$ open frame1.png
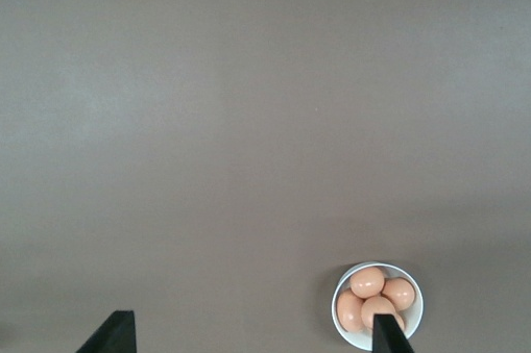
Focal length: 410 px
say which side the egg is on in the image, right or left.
right
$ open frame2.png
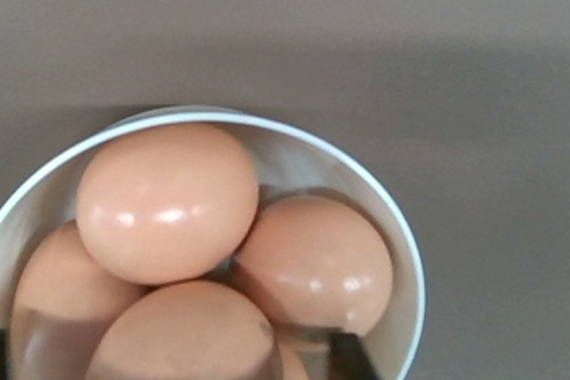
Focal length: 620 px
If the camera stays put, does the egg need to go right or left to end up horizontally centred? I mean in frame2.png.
right
